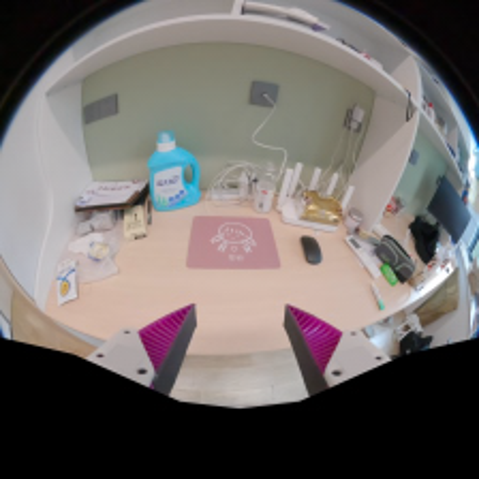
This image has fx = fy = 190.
Input: After turning this image a quarter turn counterclockwise, is the blue detergent bottle at <174, 172> below or above the small dark mouse at <311, 249>? Answer in JSON.
Output: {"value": "below"}
Input: The blue detergent bottle at <174, 172> is not as close as the small dark mouse at <311, 249> to which side edge of the photo, right or left? Answer in JSON.
Output: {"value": "right"}
